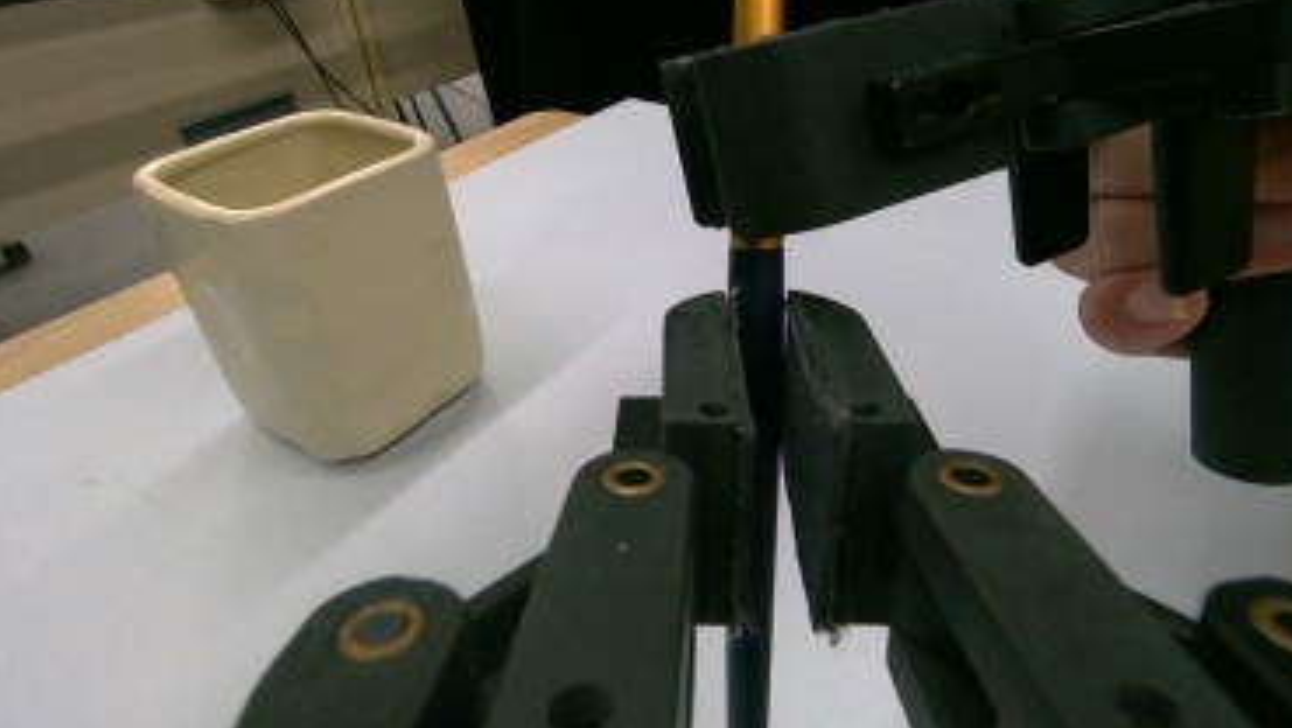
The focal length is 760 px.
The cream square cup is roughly 9.5cm across.
